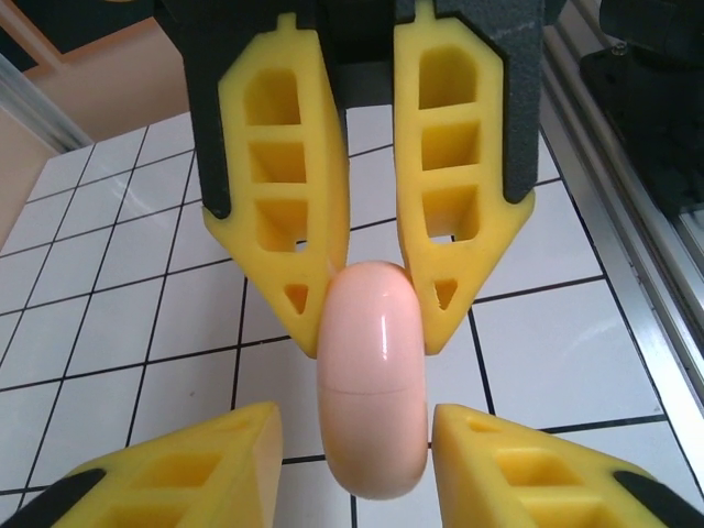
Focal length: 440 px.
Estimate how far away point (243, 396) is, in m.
0.356
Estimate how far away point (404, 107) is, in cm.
8.0
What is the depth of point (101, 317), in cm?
46.1
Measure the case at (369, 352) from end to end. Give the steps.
Actual span ~ 4.6 cm
Endpoints: (366, 262), (376, 498)
Span in the image = sqrt((376 - 366)**2 + (498 - 262)**2) = 236 px
